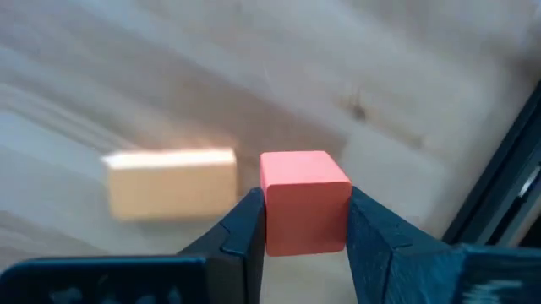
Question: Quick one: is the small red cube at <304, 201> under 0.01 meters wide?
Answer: nope

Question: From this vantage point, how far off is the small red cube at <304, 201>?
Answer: It's roughly 0.094 meters from the lens.

